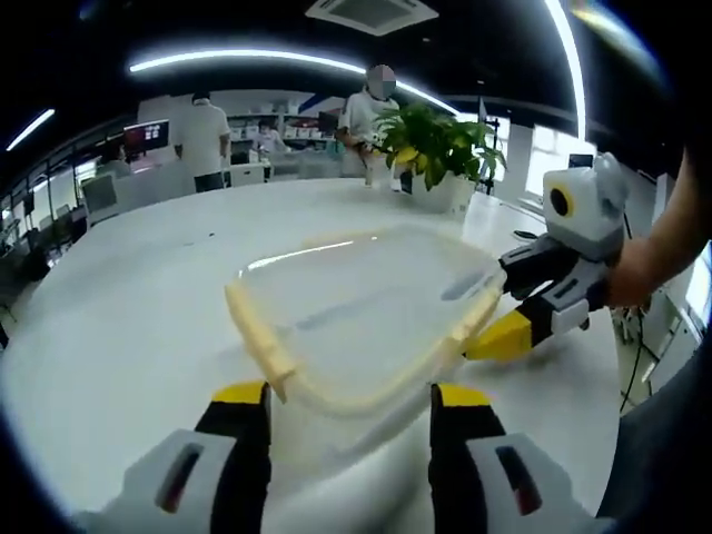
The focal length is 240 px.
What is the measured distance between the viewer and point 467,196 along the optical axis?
56.0 centimetres

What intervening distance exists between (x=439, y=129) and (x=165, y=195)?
122.7cm

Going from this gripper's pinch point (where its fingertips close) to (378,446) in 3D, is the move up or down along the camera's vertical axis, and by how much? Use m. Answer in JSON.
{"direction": "down", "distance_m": 0.045}

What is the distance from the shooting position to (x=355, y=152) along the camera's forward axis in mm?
1276

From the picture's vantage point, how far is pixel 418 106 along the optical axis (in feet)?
1.797

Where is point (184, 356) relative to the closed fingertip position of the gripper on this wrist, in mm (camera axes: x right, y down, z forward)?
(-129, 12, 17)

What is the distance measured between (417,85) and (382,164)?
4.935 meters

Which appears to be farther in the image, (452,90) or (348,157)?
(452,90)

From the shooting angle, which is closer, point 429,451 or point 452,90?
point 429,451

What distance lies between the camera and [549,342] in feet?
0.591

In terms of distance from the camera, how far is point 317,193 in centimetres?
71.1

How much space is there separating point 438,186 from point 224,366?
0.632 m

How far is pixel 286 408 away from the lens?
0.122 m

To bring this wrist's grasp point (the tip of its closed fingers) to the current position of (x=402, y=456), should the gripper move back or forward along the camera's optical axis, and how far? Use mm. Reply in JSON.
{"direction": "back", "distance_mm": 23}

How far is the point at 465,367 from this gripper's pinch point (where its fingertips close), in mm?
100

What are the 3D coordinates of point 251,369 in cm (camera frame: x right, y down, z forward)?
(-7.0, 6.6, 14.5)

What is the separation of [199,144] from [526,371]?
2.498m

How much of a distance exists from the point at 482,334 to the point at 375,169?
32.52 inches

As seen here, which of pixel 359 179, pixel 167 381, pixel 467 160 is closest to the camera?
pixel 167 381

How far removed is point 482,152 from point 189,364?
73.0cm

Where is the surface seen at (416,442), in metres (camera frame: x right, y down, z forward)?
(0.038, 0.097, 0.109)

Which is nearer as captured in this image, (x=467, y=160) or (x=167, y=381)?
(x=167, y=381)

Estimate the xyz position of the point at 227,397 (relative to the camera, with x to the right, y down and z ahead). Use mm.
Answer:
(-53, 51, 80)

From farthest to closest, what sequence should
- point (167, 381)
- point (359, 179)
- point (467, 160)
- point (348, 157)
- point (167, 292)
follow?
point (348, 157) → point (359, 179) → point (467, 160) → point (167, 292) → point (167, 381)

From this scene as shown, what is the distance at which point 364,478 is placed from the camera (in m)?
0.089

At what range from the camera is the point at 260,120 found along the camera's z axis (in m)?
4.040

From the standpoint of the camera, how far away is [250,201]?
0.580m
